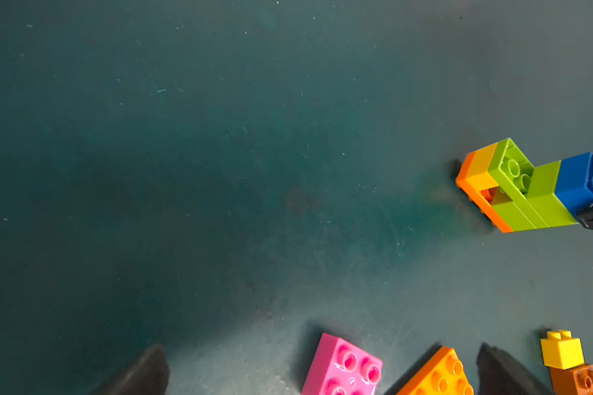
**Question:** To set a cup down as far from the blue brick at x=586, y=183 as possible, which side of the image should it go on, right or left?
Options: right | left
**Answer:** left

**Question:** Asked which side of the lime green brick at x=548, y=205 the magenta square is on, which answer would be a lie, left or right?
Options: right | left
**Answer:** right

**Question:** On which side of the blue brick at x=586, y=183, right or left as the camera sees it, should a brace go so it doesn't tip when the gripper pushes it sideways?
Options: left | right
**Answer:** right

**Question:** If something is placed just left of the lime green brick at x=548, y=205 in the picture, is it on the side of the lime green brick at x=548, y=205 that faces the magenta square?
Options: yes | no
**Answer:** yes

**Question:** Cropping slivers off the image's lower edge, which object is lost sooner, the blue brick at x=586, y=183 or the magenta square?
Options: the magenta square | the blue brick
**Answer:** the magenta square

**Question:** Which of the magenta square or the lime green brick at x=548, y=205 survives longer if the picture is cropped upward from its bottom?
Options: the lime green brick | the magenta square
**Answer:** the lime green brick

